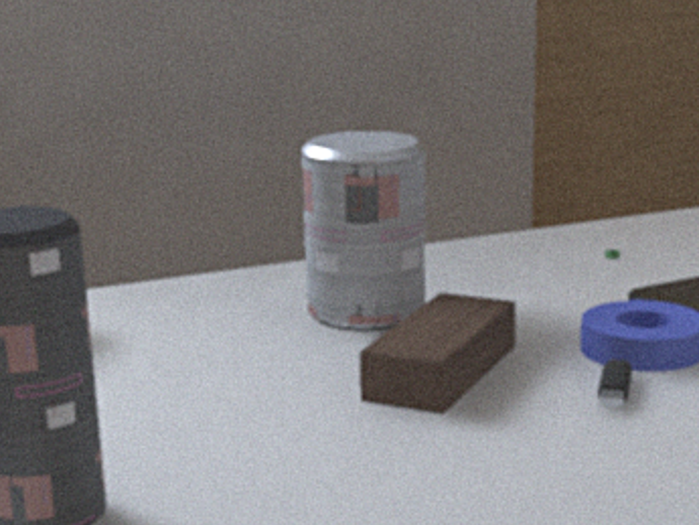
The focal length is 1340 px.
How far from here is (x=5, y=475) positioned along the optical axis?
1.806 ft

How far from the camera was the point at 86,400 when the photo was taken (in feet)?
1.830

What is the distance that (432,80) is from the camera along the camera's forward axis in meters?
1.323

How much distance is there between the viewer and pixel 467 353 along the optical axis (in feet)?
2.312

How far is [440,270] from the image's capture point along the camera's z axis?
3.075 ft

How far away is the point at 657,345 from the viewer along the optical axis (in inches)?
28.81

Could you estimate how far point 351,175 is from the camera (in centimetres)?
78.5

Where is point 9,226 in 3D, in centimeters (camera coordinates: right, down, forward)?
(-13.4, -1.4, 53.6)

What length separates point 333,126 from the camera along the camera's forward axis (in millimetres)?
1294
